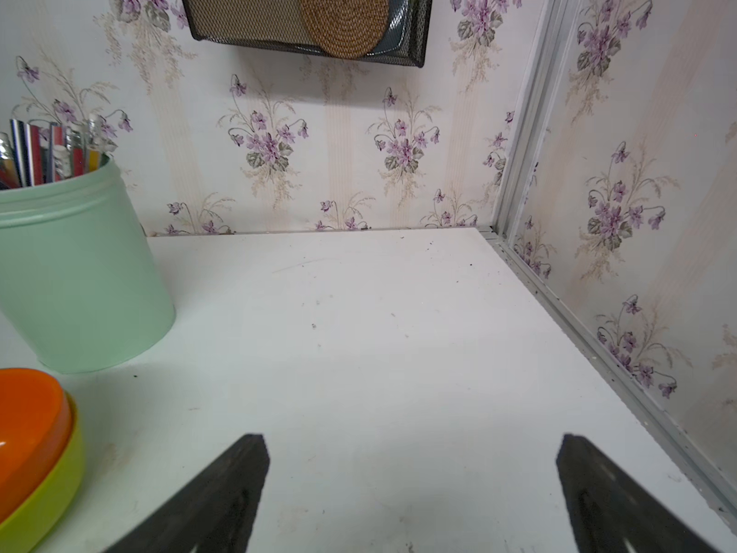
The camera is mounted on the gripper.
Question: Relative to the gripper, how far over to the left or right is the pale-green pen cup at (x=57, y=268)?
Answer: left: 26.0 centimeters

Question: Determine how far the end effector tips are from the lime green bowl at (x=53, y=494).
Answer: 20.6 centimeters

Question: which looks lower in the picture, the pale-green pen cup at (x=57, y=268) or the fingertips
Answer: the fingertips

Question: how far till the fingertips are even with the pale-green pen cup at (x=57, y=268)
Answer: 14.2 centimeters

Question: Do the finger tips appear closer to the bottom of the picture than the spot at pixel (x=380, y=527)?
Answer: no

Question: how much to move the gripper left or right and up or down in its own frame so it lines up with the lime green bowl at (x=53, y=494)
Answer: left: 18.7 centimeters, down: 8.1 centimeters

